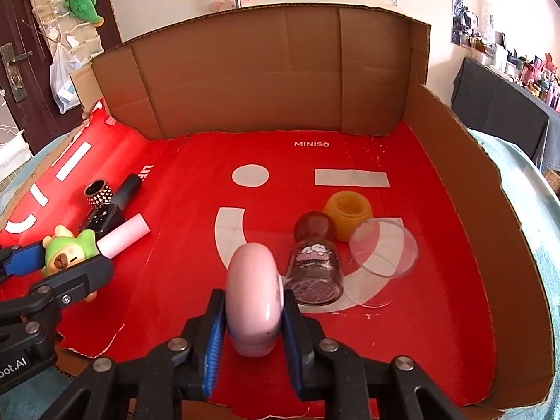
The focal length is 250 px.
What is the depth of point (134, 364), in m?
0.072
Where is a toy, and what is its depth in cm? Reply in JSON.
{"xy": [67, 254], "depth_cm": 11.9}
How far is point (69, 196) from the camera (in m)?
0.210
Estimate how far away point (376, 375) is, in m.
0.065
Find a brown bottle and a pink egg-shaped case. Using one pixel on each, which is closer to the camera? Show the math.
Brown bottle: at (315, 265), depth ≈ 12.0 cm
Pink egg-shaped case: at (255, 302), depth ≈ 9.7 cm
Comparison: 9.7 < 12.0
Closer to the camera: pink egg-shaped case
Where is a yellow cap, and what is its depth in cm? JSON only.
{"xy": [348, 209], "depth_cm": 15.7}
